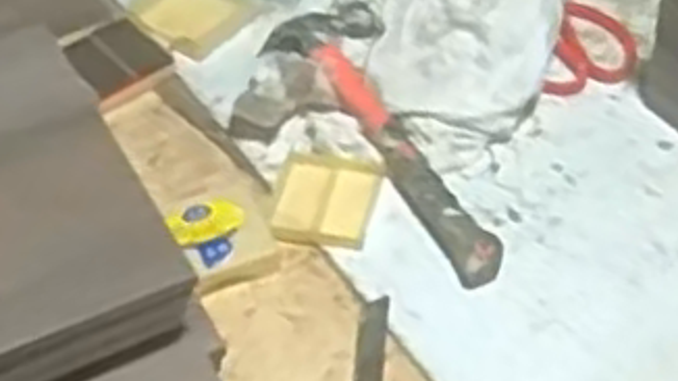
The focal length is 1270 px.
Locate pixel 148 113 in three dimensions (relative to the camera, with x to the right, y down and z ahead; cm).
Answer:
(-13.5, -5.5, 91.2)

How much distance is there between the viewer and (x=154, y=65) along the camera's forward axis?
0.941 metres

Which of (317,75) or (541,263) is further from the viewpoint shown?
(317,75)

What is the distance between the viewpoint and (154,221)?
2.214 ft

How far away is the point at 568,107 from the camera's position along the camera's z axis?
35.45 inches

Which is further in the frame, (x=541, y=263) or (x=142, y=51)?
(x=142, y=51)

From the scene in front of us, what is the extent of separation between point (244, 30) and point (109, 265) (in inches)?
13.86

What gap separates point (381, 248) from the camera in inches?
31.90

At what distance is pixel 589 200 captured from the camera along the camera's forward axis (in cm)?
82.6

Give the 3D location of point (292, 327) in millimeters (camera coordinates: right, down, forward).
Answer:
(-28, 83, 766)

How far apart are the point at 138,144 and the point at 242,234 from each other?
130 millimetres

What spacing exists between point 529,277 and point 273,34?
0.928 ft

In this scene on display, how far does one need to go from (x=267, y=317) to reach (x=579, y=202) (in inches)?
8.61

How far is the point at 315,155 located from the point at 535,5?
0.623ft

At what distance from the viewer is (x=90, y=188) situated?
70.0cm

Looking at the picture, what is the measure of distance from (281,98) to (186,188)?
88 mm

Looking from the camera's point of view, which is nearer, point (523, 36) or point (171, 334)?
point (171, 334)

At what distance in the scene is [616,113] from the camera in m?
0.887

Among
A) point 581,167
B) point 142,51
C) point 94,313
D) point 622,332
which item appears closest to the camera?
point 94,313

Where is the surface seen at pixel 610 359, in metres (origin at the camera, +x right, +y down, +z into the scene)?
(0.157, 0.098, 0.729)

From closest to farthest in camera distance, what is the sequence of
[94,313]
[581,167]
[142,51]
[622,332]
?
[94,313], [622,332], [581,167], [142,51]

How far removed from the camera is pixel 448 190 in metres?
0.833

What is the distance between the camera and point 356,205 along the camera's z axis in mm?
839
